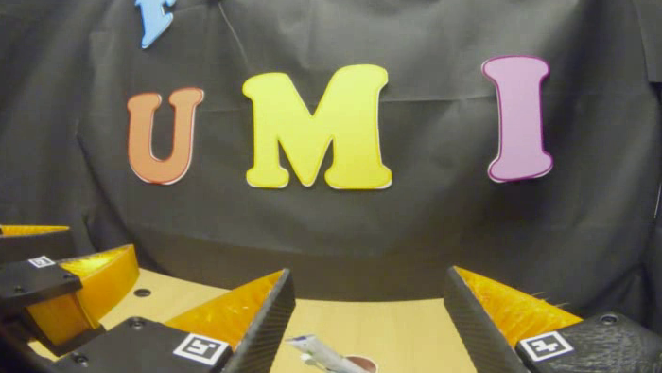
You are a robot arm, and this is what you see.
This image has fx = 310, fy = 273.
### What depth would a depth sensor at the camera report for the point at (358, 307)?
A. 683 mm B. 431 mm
A

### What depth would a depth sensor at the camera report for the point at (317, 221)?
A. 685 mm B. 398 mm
A

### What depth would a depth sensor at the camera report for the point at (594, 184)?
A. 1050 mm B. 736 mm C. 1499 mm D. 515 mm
D

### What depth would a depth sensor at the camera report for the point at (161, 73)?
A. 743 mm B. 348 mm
A

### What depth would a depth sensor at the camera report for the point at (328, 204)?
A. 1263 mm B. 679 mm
B

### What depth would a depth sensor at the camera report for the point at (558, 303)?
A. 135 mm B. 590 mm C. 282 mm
B

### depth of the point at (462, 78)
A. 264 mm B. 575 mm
B

